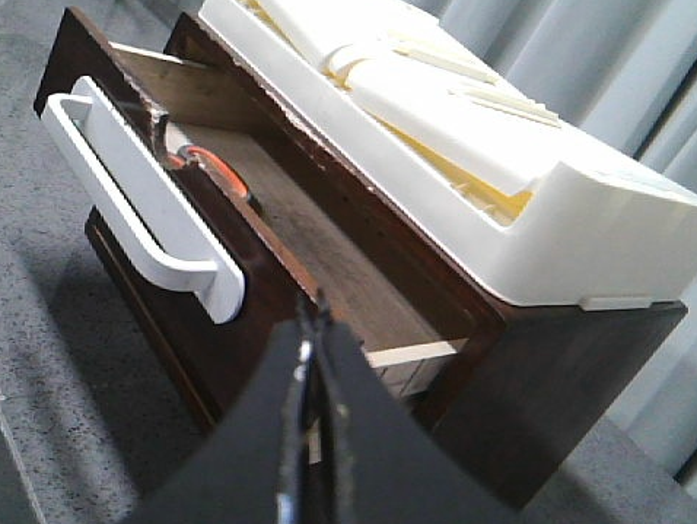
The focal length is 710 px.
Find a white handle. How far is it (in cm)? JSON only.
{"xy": [115, 142], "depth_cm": 40.3}
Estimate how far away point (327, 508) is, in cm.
7.3
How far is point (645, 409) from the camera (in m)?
0.733
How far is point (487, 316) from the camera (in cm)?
33.7
